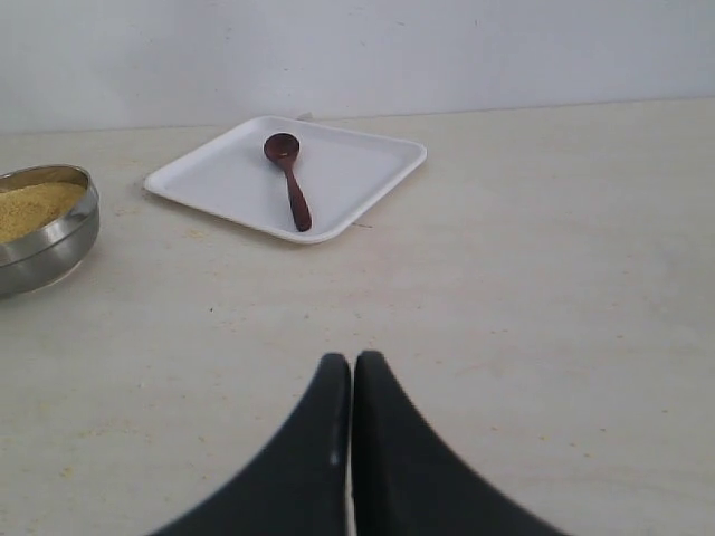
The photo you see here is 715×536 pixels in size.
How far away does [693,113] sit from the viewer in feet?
1.897

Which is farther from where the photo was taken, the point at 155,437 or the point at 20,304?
the point at 20,304

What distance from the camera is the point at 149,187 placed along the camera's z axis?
58.1 cm

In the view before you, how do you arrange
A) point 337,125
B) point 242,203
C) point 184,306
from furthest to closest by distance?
point 337,125 > point 242,203 > point 184,306

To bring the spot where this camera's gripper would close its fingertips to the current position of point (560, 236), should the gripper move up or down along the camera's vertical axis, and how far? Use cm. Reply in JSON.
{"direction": "up", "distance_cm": 3.9}

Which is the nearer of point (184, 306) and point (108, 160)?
point (184, 306)

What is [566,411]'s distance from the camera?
1.010ft

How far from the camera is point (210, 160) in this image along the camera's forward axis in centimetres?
63.4

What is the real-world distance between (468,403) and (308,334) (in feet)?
0.395

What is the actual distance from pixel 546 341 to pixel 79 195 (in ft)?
1.346

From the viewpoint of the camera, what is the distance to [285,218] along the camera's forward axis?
20.03 inches

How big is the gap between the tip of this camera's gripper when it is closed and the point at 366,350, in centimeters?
24.7

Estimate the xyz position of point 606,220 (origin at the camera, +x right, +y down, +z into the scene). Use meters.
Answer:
(0.203, -0.020, 0.447)

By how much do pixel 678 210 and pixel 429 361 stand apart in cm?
25.4

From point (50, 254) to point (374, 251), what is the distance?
0.256 metres

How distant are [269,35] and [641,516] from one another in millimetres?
581

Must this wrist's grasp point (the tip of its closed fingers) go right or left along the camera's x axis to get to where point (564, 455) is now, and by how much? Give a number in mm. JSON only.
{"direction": "right", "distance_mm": 109}

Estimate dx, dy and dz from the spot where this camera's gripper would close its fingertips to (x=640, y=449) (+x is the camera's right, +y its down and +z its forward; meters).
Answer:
(0.147, 0.073, 0.165)

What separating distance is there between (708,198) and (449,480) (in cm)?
47.7

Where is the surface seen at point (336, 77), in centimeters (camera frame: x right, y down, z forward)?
(-2.2, -20.0, 65.9)

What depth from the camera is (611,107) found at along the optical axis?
614 mm

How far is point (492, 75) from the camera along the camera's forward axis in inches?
24.56

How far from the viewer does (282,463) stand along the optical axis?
0.245ft

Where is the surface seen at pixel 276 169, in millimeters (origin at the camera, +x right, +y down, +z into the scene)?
(-85, -82, 593)

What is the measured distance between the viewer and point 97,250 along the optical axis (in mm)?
509

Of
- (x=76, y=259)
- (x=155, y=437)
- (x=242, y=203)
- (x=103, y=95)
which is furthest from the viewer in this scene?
(x=103, y=95)

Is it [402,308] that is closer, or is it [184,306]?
[402,308]
